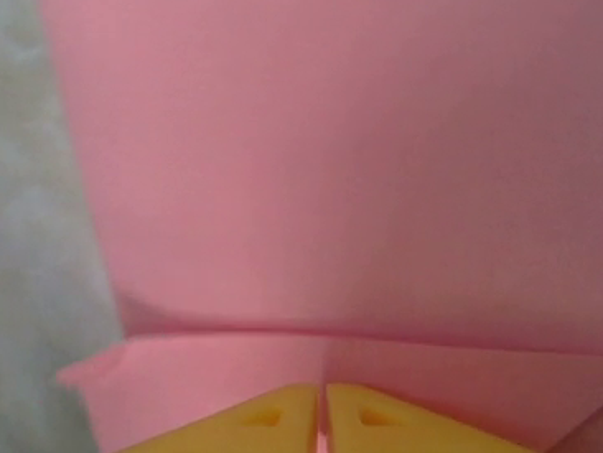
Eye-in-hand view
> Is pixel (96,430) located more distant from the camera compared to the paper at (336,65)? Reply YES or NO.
YES
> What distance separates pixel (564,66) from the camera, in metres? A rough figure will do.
0.07 metres
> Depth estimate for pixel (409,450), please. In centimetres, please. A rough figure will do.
7 centimetres
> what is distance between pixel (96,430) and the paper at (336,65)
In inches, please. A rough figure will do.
4 inches
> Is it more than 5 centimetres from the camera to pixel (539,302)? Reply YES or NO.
YES
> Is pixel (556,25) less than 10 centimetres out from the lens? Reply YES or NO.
YES
